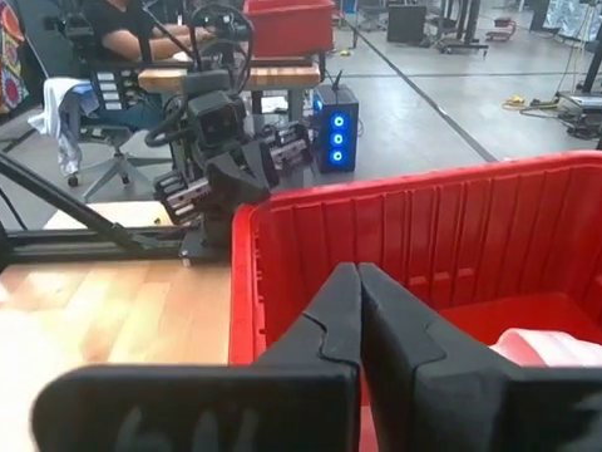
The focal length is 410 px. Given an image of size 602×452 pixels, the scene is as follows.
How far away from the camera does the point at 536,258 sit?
52.4 centimetres

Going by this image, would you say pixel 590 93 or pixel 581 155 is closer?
pixel 581 155

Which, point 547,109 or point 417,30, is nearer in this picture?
point 547,109

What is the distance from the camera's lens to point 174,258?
2.305 ft

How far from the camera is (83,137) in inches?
104.13

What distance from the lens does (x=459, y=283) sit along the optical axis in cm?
54.4

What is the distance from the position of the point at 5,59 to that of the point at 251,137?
4753 mm

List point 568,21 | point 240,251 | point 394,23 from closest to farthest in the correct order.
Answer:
point 240,251, point 568,21, point 394,23

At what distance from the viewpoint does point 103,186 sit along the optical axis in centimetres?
287.8

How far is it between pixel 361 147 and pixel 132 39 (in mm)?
1875

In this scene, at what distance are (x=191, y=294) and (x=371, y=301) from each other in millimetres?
580

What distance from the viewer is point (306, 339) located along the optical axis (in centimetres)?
6.7

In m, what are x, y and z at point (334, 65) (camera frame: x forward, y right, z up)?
(5.372, 0.442, 2.109)

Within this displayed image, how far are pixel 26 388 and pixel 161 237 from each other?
298mm

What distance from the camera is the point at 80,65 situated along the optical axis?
2181 millimetres

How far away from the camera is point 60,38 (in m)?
2.199

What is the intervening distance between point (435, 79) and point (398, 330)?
5.412 metres

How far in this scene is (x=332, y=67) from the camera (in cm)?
537.5

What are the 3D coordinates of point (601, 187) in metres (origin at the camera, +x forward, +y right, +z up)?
(0.461, 0.351, 0.045)

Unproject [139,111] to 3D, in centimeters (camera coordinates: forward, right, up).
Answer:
(237.3, -92.0, 65.8)

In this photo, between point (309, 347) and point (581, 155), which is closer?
point (309, 347)

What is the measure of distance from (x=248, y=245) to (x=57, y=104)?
8.091 ft

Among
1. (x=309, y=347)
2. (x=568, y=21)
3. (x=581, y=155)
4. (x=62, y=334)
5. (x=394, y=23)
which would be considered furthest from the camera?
(x=394, y=23)
